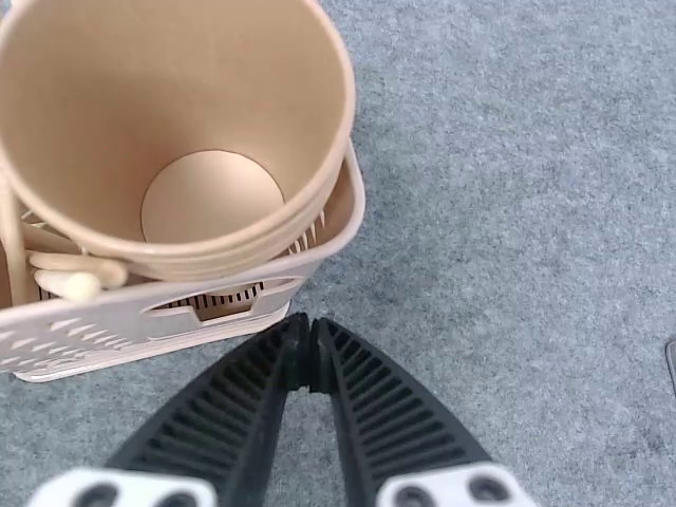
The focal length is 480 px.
Range to the surface at (587,474)? approx. 28.7 centimetres
Which sits further from the lens, the surface at (225,62) or the cups near (174,127)? the cups near (174,127)
Work out how far the surface at (401,482) is from the camera's viewpoint. approx. 7.8 centimetres
Quick sanity check: the surface at (24,417) more than 10 centimetres out from the camera? yes
Estimate the true distance between the cups near (174,127) and the surface at (388,156). approx. 17.9 centimetres
Estimate how far from the lens the surface at (388,156) is. approx. 31.8 centimetres
What's the depth to the surface at (179,429)? approx. 8.9 centimetres
distance camera the surface at (136,468) approx. 7.9 centimetres
